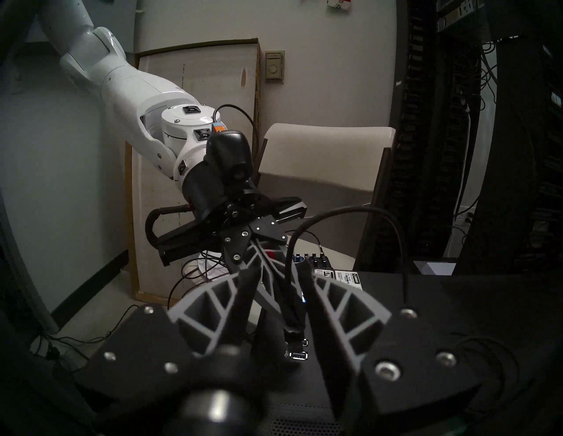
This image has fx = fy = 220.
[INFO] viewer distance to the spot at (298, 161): 799 millimetres
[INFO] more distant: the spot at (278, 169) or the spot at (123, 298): the spot at (123, 298)
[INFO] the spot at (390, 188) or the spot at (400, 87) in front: the spot at (400, 87)
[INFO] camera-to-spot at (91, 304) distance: 935 millimetres
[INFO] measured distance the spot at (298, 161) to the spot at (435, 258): 785 millimetres
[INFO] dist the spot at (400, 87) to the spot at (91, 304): 1797 millimetres
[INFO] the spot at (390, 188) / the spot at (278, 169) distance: 532 millimetres
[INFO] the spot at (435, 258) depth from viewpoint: 918 millimetres
